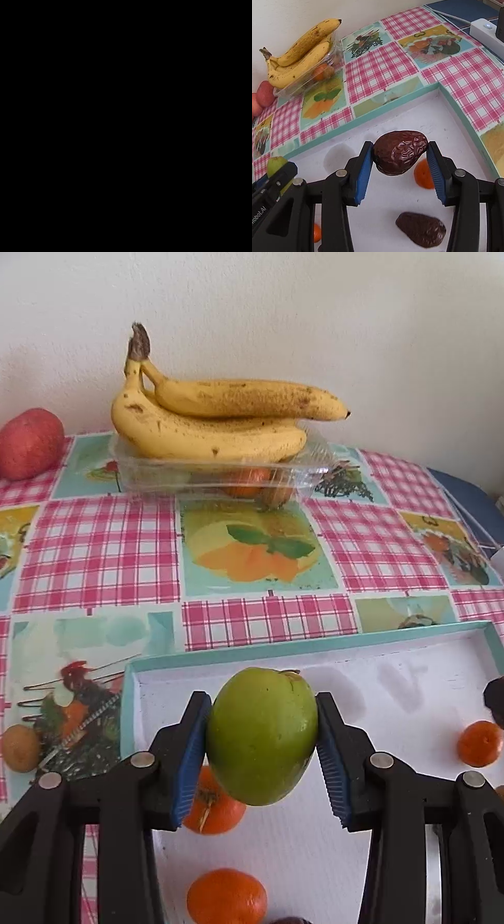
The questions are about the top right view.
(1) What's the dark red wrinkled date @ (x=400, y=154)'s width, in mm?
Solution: 42 millimeters
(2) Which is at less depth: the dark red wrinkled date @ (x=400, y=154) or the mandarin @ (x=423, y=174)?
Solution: The dark red wrinkled date
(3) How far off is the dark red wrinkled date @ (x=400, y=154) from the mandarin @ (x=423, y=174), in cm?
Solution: 5.5 centimeters
